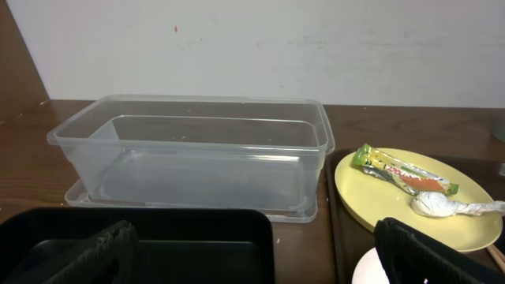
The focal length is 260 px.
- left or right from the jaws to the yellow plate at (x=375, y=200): right
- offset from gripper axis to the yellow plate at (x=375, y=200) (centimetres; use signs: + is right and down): [15.9, 14.3]
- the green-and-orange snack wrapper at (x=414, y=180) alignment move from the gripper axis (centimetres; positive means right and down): [22.5, 13.2]
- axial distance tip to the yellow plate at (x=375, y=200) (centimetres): 19.5
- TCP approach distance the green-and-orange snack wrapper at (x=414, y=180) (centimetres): 22.7
